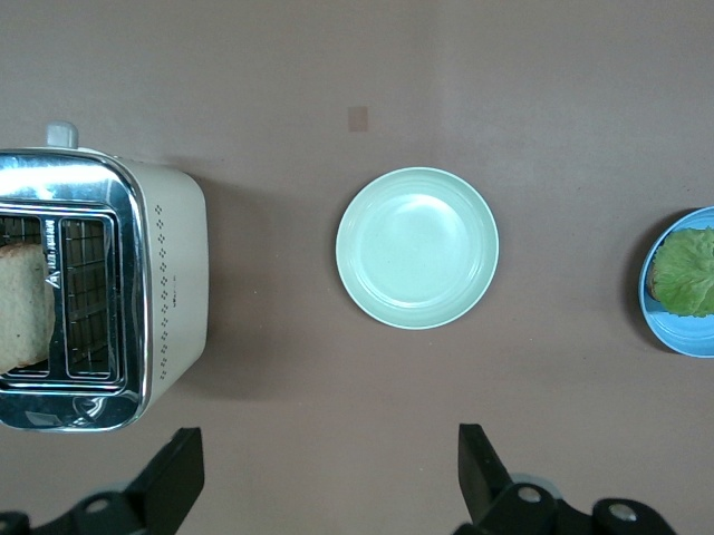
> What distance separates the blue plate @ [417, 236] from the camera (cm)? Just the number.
54.1
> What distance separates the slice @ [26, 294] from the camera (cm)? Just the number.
36.1
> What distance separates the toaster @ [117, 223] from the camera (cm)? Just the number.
35.7
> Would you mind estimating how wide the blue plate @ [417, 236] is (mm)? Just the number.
200
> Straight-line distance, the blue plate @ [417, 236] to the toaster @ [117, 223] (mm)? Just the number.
330
